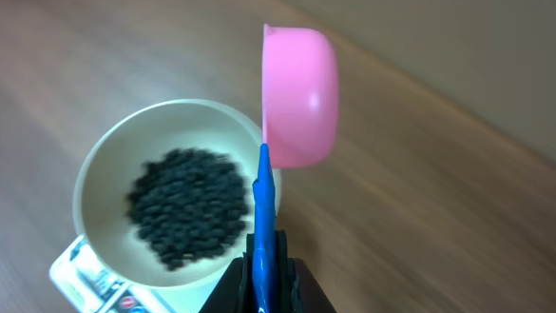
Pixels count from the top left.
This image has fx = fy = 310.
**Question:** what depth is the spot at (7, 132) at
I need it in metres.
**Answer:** approx. 0.386 m

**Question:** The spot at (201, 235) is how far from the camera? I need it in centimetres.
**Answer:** approx. 29.2 cm

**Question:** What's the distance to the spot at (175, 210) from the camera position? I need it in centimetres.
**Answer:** approx. 29.8 cm

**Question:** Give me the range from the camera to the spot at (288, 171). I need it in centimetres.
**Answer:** approx. 37.3 cm

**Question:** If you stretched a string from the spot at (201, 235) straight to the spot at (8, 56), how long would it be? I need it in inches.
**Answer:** approx. 16.3 in

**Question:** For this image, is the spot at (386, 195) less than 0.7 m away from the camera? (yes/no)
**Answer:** yes

